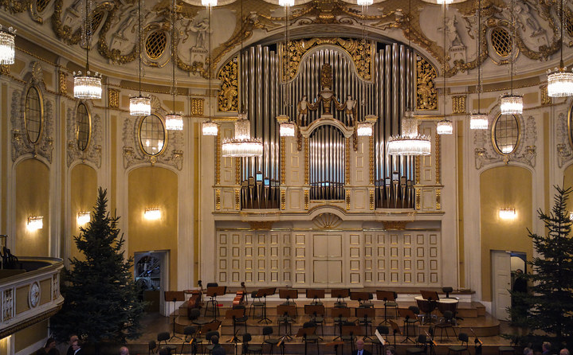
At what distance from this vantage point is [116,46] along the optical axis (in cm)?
1867

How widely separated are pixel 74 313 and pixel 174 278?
20.5 feet

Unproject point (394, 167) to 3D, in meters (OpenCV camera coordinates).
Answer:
(3.44, -0.32, 20.13)

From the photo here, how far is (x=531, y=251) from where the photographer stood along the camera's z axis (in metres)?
18.0

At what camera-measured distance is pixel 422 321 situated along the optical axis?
17130mm

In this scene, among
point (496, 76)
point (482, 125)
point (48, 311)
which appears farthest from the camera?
point (496, 76)

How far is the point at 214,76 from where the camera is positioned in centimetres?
2085

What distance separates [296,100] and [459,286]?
7.86 m

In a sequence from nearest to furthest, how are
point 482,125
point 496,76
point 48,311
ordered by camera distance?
point 48,311
point 482,125
point 496,76

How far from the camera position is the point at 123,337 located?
14.9 meters

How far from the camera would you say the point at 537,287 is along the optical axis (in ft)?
45.2

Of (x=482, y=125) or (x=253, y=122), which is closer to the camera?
(x=482, y=125)

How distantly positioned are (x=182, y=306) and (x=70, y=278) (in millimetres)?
4941

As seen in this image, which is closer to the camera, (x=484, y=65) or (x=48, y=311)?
(x=48, y=311)

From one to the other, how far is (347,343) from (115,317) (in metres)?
5.39

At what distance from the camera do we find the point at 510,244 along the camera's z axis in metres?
18.9

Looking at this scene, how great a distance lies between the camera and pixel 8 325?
11143 millimetres

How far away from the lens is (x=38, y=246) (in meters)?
15.2

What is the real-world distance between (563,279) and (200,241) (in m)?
11.3

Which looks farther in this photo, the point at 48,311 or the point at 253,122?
the point at 253,122

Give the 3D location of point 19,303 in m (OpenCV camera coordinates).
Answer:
(-4.67, 2.21, 11.60)

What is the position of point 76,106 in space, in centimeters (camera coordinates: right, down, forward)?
(-556, -190, 1732)

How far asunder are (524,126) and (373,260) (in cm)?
629
